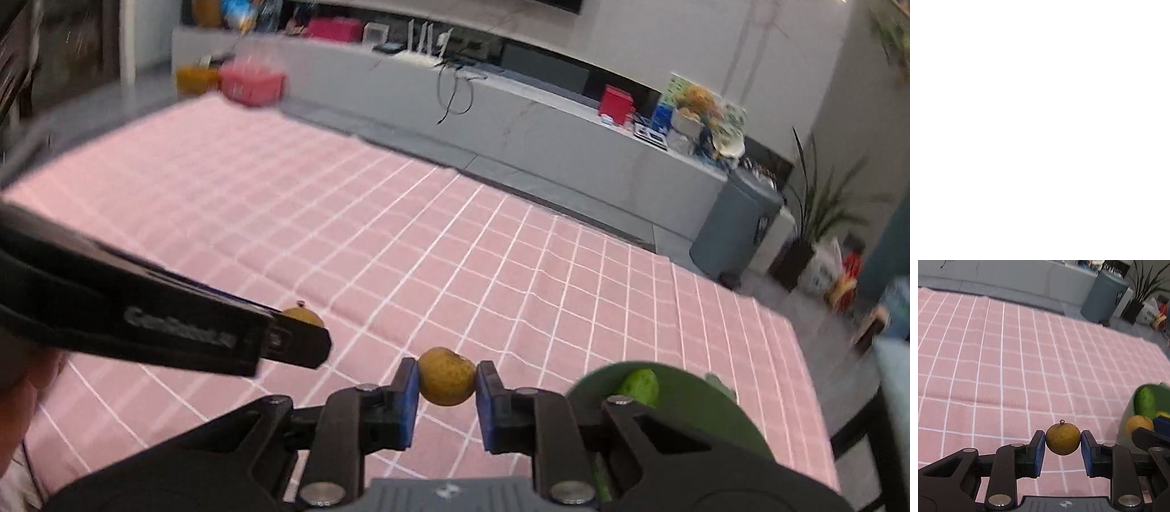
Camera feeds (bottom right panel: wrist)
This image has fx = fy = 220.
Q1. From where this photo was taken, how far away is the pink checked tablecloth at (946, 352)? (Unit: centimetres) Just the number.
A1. 35.5

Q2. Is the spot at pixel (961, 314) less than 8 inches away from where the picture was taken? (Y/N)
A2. N

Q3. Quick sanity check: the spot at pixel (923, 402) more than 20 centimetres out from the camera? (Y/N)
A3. Y

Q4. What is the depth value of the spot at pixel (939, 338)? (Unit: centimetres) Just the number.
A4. 37.2

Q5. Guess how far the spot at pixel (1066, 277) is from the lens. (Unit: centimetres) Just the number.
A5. 157.6

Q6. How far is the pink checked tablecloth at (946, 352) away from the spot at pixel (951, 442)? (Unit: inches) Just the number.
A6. 6.8

